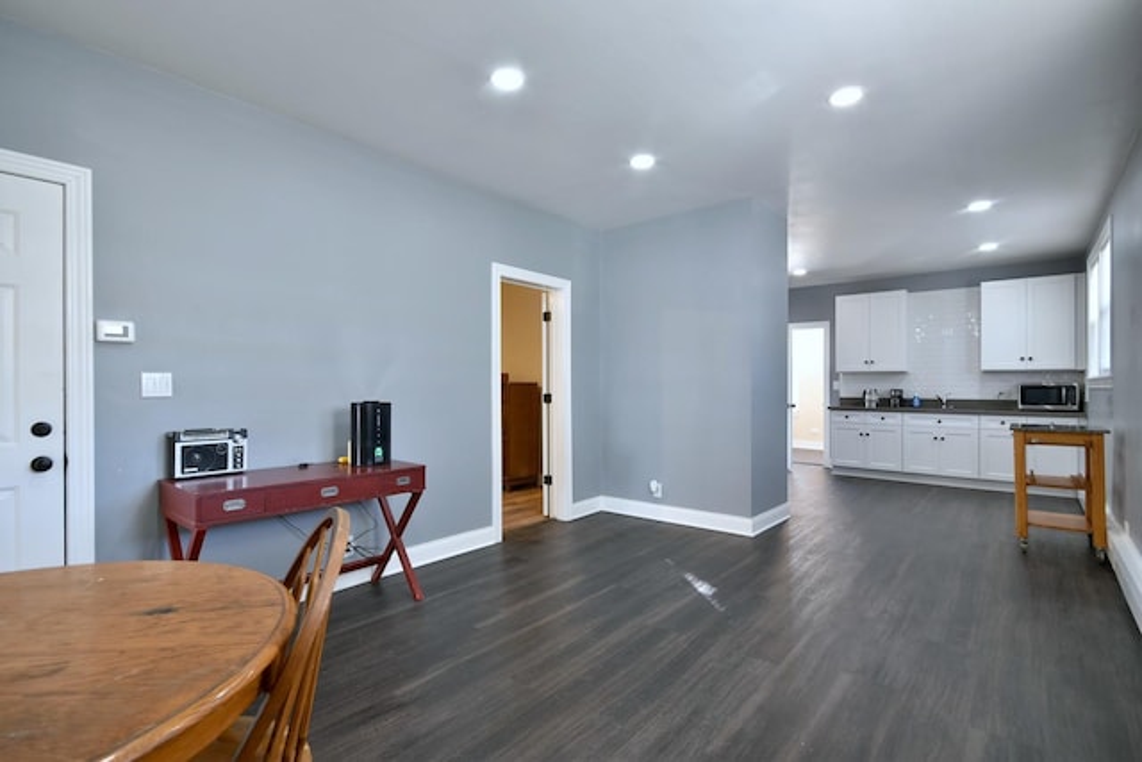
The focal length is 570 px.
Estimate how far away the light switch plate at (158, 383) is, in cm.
264.1
